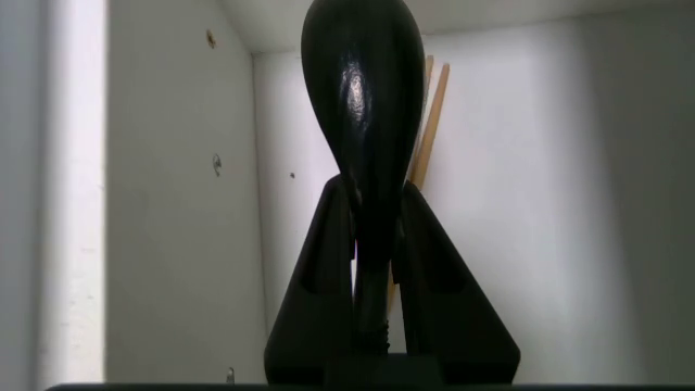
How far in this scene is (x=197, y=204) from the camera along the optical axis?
0.145m

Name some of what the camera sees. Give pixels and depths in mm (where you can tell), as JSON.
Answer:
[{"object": "open white drawer", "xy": [163, 217], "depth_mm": 121}, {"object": "black spoon", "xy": [364, 88]}]

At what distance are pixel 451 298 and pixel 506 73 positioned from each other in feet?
0.535

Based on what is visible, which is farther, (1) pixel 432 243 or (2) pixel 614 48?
(2) pixel 614 48

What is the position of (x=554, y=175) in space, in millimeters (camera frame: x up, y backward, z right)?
(12, -187, 113)

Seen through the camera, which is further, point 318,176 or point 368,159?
point 318,176

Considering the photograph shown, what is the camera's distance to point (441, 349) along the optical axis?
0.066 meters

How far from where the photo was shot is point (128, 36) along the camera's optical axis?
0.110 m

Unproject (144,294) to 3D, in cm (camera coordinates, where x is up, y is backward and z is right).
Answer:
(-3.0, -10.8, -6.1)

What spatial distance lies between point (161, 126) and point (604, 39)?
0.219 meters

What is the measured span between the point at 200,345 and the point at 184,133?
8.4 centimetres

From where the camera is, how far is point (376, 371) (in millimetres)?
58

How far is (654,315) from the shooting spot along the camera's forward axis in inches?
6.86

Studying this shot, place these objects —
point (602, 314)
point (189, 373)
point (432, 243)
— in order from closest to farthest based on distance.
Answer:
point (432, 243) < point (189, 373) < point (602, 314)

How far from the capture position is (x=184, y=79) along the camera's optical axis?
0.142 meters

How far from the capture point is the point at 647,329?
174 millimetres

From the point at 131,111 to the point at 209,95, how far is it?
59 millimetres

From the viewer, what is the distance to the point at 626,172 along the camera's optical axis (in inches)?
7.08
